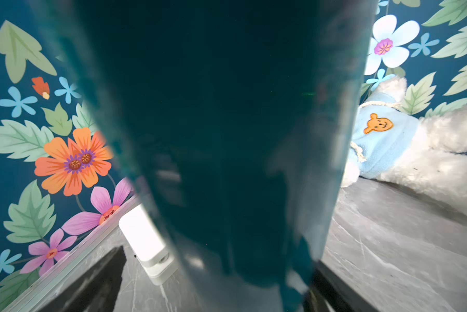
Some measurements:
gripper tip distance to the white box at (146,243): 119 millimetres
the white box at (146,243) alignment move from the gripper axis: left 70 millimetres and down 72 millimetres
